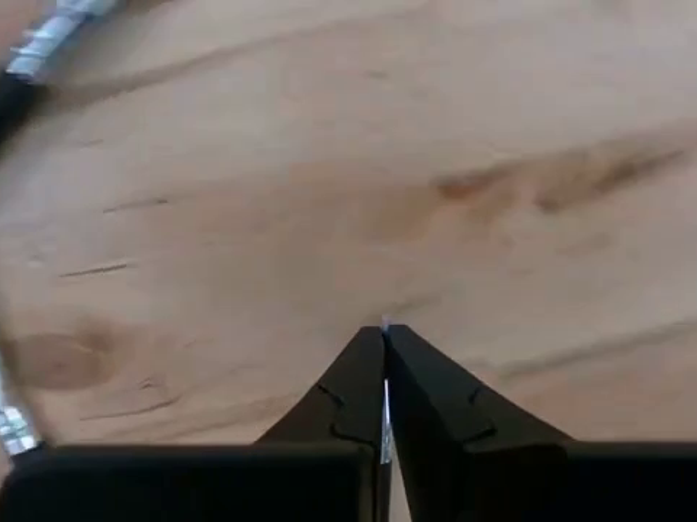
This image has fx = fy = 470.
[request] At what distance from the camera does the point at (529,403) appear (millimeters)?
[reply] 117 millimeters.
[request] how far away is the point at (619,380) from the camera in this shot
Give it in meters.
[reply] 0.114 meters.
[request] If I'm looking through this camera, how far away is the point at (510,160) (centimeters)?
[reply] 9.6 centimeters.
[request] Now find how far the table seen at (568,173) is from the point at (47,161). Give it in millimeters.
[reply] 109 millimeters.
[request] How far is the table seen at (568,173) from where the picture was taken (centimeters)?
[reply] 9.7 centimeters.
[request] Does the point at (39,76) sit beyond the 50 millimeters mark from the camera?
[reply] Yes.
